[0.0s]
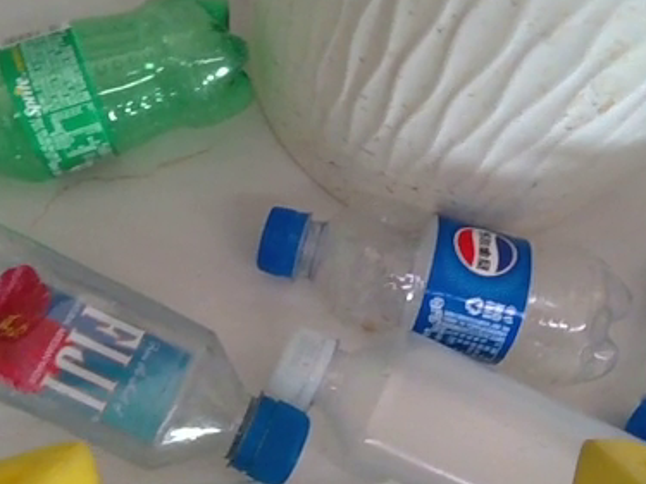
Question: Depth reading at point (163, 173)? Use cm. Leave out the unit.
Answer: 32.5

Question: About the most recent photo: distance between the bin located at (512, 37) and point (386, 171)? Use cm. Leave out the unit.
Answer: 10.6

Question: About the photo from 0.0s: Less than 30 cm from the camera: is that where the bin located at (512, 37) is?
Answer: yes

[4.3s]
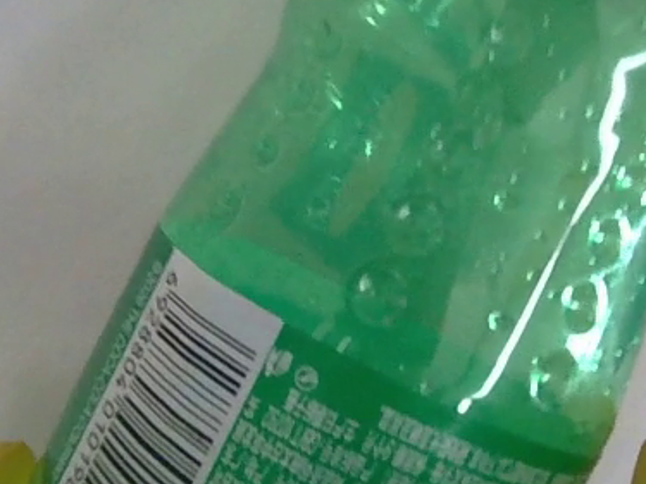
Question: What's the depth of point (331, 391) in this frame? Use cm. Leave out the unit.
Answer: 6.4

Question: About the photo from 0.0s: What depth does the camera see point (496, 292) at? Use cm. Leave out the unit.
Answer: 27.4

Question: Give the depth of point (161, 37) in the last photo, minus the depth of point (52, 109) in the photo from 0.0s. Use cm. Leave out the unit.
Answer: -15.5

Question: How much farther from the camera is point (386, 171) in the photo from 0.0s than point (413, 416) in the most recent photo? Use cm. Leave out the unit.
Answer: 22.8

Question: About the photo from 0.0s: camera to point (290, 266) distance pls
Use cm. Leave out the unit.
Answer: 29.1

